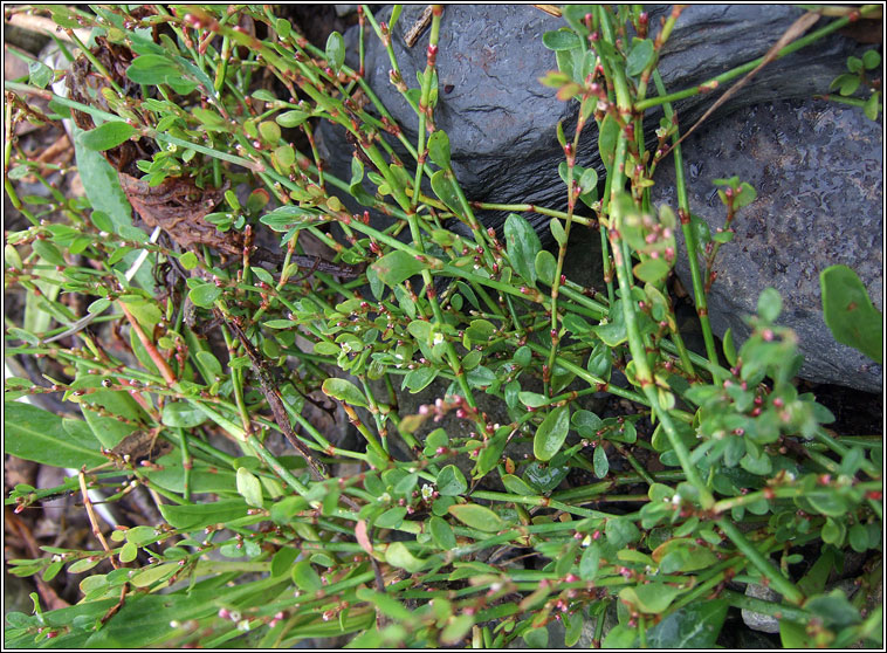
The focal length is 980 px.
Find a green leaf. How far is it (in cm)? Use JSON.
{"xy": [689, 626], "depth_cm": 26.2}
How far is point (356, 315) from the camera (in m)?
0.30
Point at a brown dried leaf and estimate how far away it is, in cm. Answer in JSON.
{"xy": [181, 212], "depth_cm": 33.8}
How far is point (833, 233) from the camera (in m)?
0.28
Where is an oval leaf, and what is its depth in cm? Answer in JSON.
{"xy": [551, 433], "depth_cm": 27.7}
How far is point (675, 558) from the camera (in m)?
0.24
